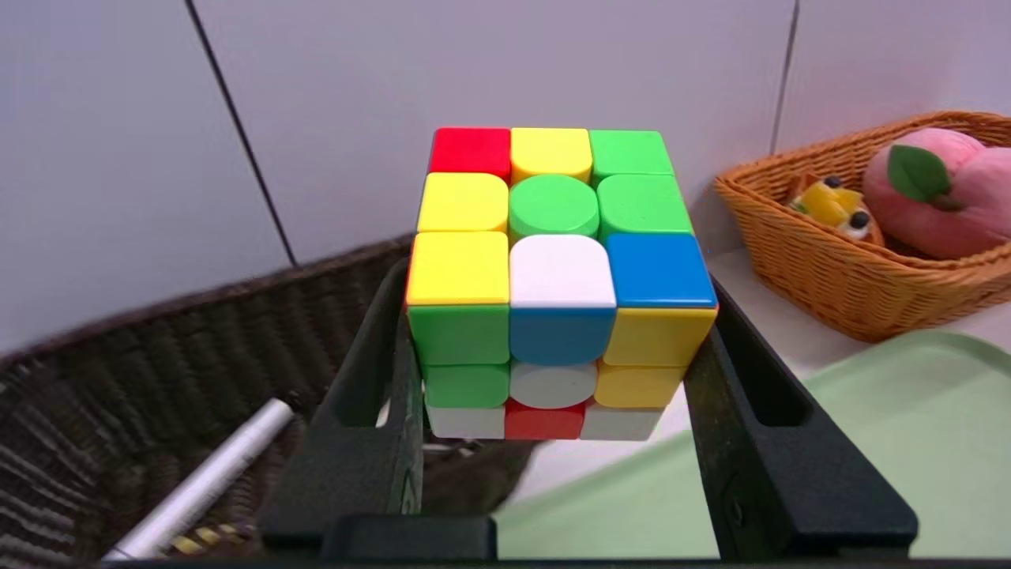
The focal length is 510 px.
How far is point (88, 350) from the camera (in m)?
0.307
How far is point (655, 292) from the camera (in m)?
0.091
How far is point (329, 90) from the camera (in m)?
0.305
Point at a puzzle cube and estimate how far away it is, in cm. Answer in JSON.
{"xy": [554, 268], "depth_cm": 9.4}
